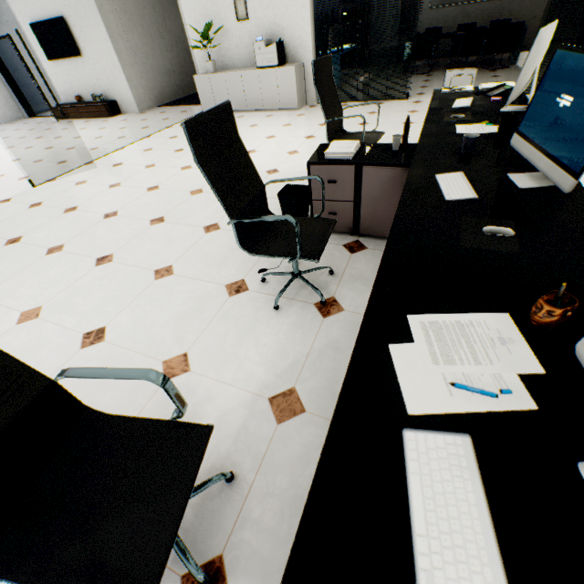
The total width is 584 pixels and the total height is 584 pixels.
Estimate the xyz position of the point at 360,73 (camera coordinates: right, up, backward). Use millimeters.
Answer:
(2234, 7087, -9469)

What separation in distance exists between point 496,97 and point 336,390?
3.11 meters

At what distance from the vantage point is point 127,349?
76.9 inches

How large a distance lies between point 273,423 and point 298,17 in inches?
299

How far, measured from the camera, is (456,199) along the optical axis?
4.66ft

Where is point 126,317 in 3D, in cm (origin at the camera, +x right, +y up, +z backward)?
(-124, -19, -219)

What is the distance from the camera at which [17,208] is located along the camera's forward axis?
408 centimetres

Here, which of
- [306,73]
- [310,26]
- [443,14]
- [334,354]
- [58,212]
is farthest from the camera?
[443,14]

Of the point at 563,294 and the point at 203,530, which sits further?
the point at 203,530

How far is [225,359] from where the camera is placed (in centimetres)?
180

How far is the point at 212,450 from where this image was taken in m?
1.42

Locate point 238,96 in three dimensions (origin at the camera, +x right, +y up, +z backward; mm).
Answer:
(-1251, 4587, -6844)

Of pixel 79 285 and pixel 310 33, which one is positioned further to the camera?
pixel 310 33

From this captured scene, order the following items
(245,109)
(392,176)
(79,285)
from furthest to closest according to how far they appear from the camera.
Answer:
1. (245,109)
2. (79,285)
3. (392,176)

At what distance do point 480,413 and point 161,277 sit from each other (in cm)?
243

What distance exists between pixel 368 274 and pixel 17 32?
5.48 m

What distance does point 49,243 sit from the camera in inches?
126

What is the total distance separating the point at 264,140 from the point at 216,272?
365 cm

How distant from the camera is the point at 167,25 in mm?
8914

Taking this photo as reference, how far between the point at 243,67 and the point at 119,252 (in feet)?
20.7

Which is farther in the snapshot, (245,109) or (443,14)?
(443,14)

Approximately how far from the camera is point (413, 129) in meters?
4.69

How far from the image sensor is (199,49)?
6977 millimetres
